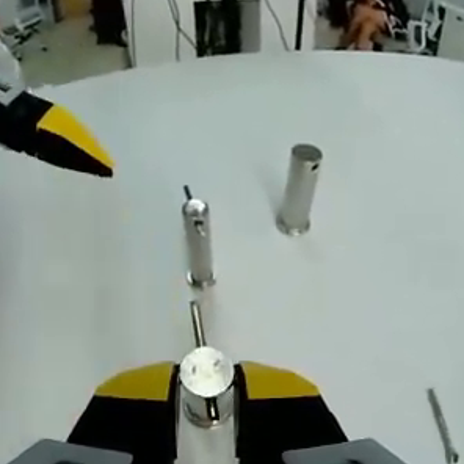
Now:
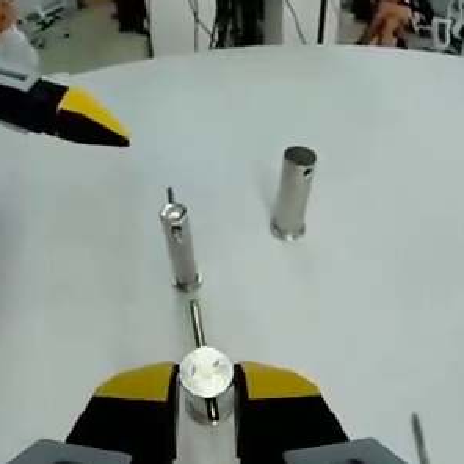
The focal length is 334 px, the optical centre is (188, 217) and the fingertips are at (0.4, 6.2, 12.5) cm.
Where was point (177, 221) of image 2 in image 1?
[199, 216]
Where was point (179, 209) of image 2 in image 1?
[200, 204]
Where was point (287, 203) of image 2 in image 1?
[294, 198]
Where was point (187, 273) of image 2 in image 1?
[202, 270]
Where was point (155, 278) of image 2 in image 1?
[157, 281]
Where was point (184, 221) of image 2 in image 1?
[205, 216]
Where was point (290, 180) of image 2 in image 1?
[298, 176]
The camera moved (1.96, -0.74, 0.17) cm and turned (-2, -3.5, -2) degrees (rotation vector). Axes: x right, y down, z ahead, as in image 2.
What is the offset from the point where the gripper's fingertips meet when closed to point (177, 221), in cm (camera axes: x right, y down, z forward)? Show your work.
Match in image 1: (199, 216)
Lens distortion: small
Without the rotation = (199, 216) rotated by (2, 3.5, 2) degrees = (220, 205)
Shift in x = 220 − 177 = 43 px
Pixels from centre = 220 − 188 = 32 px
Depth = (focal length × move right − pixels from centre × move ahead) / shift = (334 × 1.96 − 32 × 0.17) / 43 = (654.64 − 5.44) / 43 = 649.2 / 43 = 15.1 cm
Right of the camera = (x − centre x) × depth / focal length = (177 − 188) × 15.1 / 334 = -0.5 cm
Down from the camera = (y − centre y) × depth / focal length = (221 − 217) × 15.1 / 334 = 0.2 cm
Offset = (right, down, depth) − fingertips = (-0.5, 0.2, 15.1) − (0.4, 6.2, 12.5) = (-0.9, -6.0, 2.6) cm
Is that point where the fingertips would close? no
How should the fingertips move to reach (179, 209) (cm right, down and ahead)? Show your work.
Match in image 1: (200, 204)
Lens distortion: small
Without the rotation = (200, 204) rotated by (2, 3.5, 2) degrees = (221, 193)
Shift in x = 221 − 179 = 42 px
Pixels from centre = 221 − 188 = 33 px
Depth = (focal length × move right − pixels from centre × move ahead) / shift = (334 × 1.96 − 33 × 0.17) / 42 = (654.64 − 5.61) / 42 = 649.03 / 42 = 15.5 cm
Right of the camera = (x − centre x) × depth / focal length = (179 − 188) × 15.5 / 334 = -0.4 cm
Down from the camera = (y − centre y) × depth / focal length = (209 − 217) × 15.5 / 334 = -0.4 cm
Offset = (right, down, depth) − fingertips = (-0.4, -0.4, 15.5) − (0.4, 6.2, 12.5) = (-0.8, -6.6, 3.0) cm
Is that point where the fingertips would close? no
